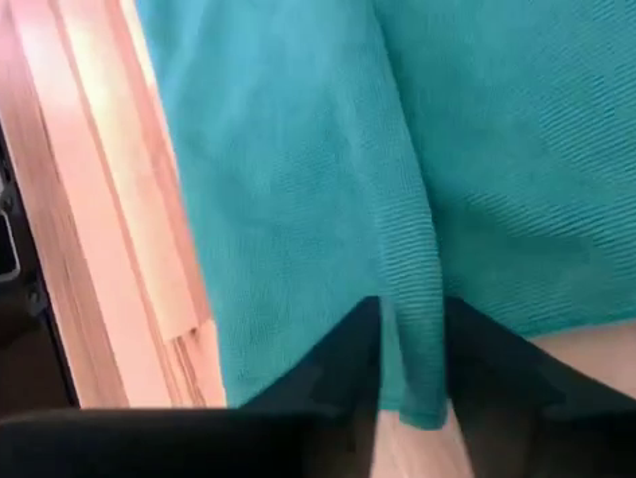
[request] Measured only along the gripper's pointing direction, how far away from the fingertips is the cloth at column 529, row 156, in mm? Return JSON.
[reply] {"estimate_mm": 9}
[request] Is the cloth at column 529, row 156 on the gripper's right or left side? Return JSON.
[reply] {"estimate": "right"}
